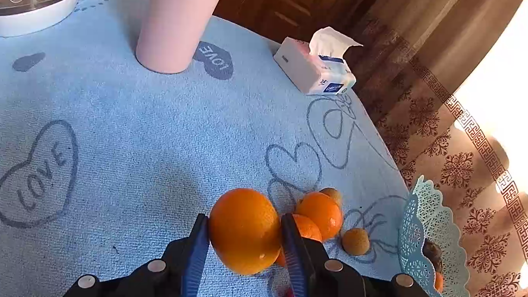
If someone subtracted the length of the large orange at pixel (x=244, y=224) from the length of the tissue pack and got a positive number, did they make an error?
no
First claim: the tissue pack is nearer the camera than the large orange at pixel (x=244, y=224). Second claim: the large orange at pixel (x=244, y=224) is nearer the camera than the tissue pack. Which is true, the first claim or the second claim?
the second claim
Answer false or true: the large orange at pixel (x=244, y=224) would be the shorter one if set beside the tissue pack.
true
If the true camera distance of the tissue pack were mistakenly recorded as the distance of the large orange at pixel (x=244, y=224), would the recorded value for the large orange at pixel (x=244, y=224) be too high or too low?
too high
